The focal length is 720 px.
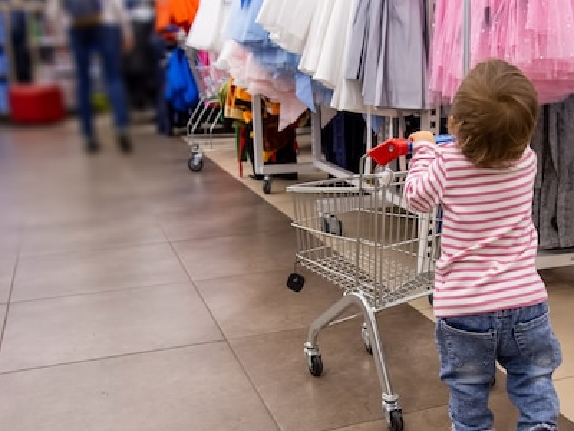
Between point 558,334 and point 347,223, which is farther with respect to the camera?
point 558,334

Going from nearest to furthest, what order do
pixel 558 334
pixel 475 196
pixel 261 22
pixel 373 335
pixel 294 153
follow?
pixel 475 196, pixel 373 335, pixel 558 334, pixel 261 22, pixel 294 153

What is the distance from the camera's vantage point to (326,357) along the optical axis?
2510mm

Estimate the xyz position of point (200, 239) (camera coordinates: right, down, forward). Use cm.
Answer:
(-46, 13, 391)

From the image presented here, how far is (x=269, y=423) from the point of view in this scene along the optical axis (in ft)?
6.85

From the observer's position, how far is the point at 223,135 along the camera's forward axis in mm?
3255

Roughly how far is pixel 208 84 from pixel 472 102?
71 cm

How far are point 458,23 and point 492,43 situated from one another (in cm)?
22

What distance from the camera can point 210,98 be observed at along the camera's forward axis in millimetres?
1364

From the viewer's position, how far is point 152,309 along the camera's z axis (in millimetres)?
3011

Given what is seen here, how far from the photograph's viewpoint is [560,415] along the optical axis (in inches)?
80.2

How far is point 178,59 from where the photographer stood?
656 mm

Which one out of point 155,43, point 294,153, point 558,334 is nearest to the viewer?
point 155,43

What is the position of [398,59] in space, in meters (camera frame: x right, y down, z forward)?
(0.45, -0.62, 2.89)

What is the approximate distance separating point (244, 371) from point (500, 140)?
1.23 meters

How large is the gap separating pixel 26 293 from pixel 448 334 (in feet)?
6.83

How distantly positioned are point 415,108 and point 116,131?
250cm

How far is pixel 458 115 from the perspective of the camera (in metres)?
1.68

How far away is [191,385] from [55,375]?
1.56 ft

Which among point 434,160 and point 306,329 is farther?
point 306,329

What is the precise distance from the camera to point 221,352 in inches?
102

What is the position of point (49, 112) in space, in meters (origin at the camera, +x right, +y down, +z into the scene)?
(-0.15, -0.06, 0.47)
